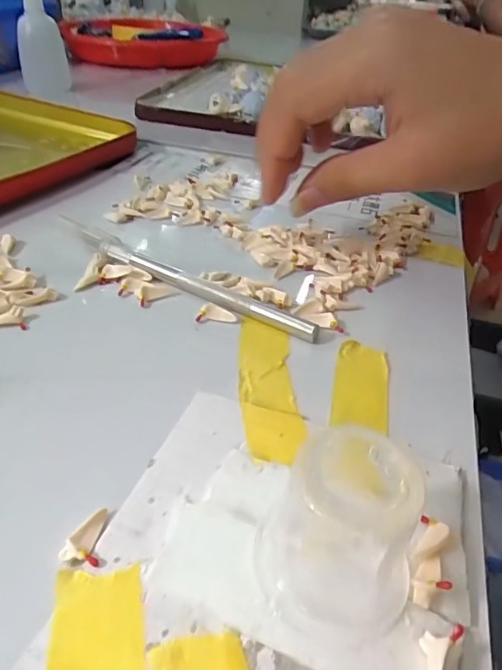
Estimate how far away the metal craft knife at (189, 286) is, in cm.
22.9
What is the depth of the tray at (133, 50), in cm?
66.4
